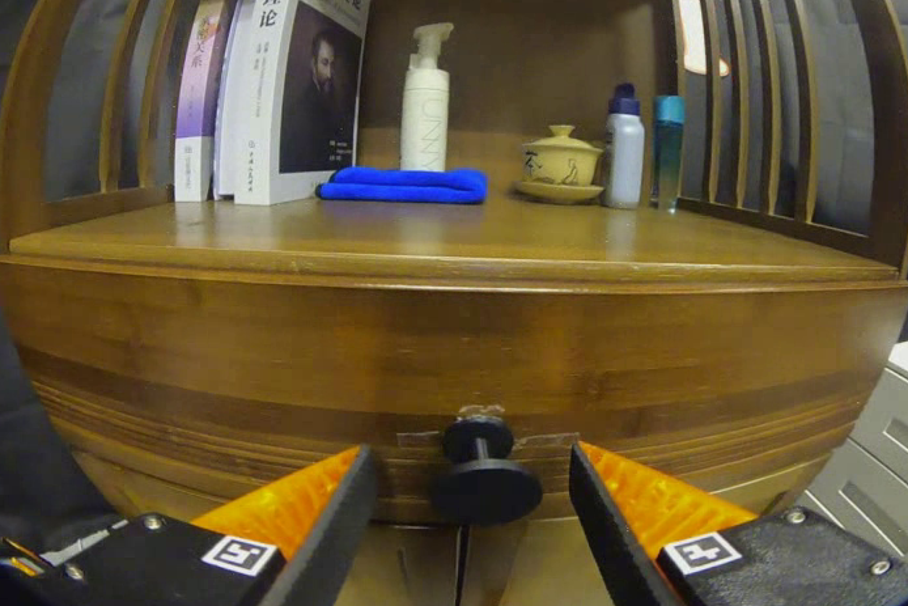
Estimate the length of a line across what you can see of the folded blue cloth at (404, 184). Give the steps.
Actual size ≈ 12.8 cm
Edge pixels: (323, 184), (486, 186)
Apparent size = √((486 − 323)² + (186 − 184)²) = 163 px
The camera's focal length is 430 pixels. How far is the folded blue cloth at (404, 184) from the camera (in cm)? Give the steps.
Distance from the camera = focal length × actual size / apparent size = 430 × 12.8 / 163 = 33.8 cm
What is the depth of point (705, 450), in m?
0.16
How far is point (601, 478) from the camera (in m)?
0.11
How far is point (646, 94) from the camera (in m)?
0.46
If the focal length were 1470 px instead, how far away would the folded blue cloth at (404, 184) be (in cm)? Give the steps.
Distance from the camera = focal length × actual size / apparent size = 1470 × 12.8 / 163 = 115.4 cm
